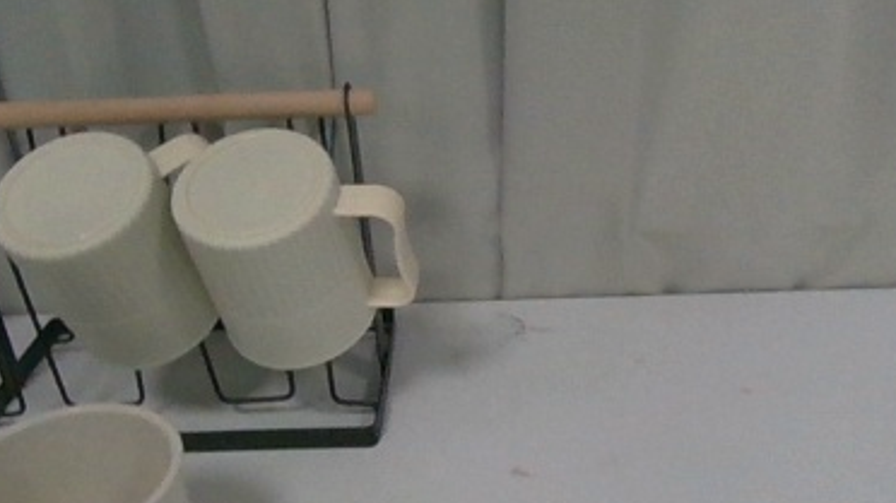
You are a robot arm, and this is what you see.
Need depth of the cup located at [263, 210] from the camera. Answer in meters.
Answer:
0.434 meters
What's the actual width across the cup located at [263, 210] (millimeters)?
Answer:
100 millimeters
